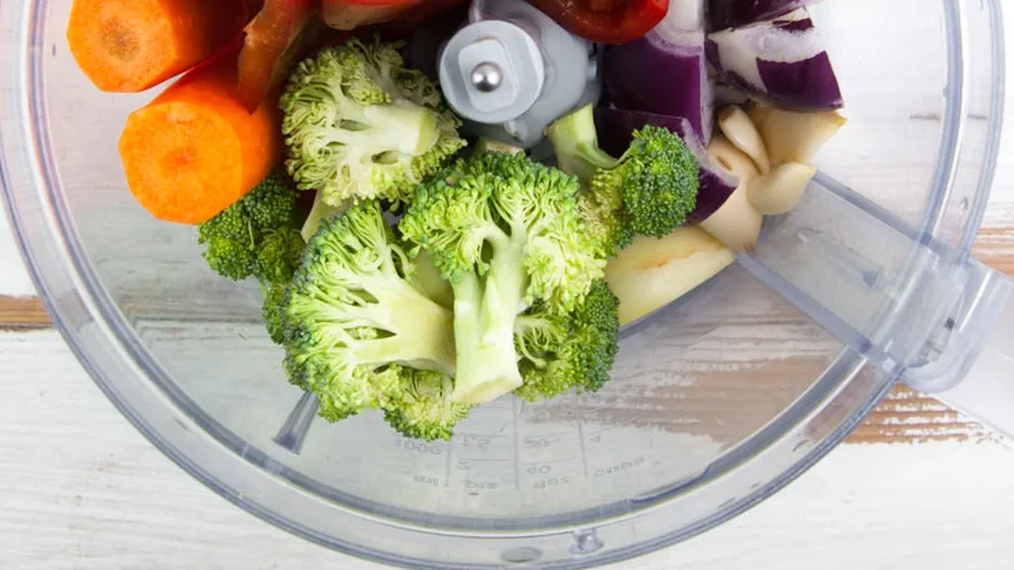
<question>how far is the broccoli floret at pixel (502, 256) from the orange carrot slice at pixel (151, 24) in real life
I need it in centimeters. A rough figure will do. Digits only.</question>
<answer>9</answer>
<question>I'm trying to tell which is farther from the camera, the red onion wedge at pixel (667, 67) or the orange carrot slice at pixel (151, 24).</question>
<answer>red onion wedge</answer>
<question>Give me the depth of the plastic handle at pixel (969, 334). I need it in centimeters. A rough figure will do. Digits only.</question>
<answer>29</answer>
